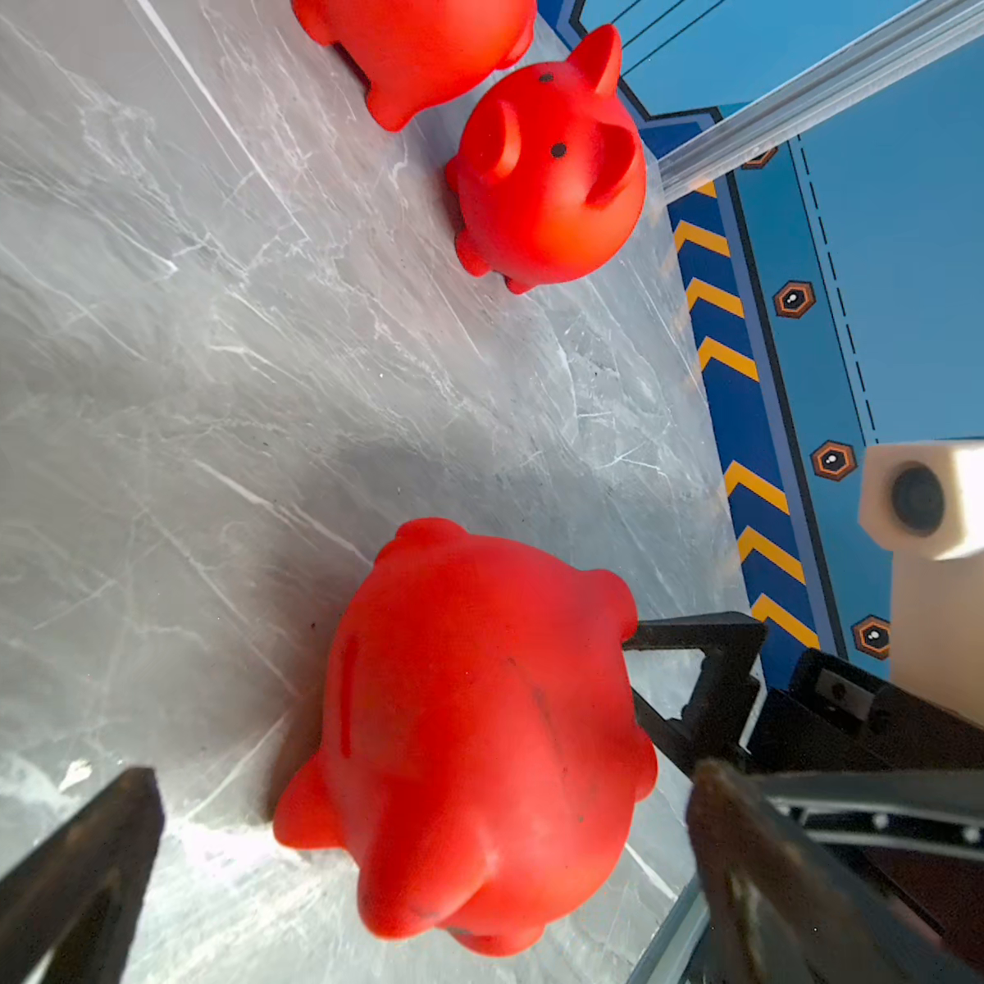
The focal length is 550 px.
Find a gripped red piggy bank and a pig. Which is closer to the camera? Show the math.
Gripped red piggy bank: pixel (476, 776), depth ≈ 13.5 cm
Pig: pixel (548, 175), depth ≈ 27.5 cm
Compare the depths: 13.5 < 27.5
Closer to the camera: gripped red piggy bank
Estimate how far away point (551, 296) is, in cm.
41.8
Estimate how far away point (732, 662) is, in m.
0.219
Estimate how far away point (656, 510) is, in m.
0.496
